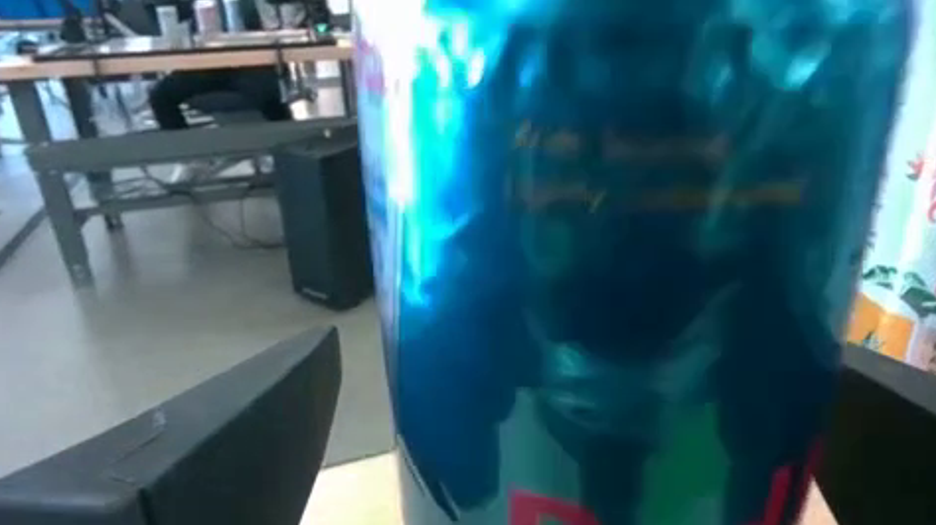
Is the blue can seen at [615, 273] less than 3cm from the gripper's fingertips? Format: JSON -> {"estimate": false}
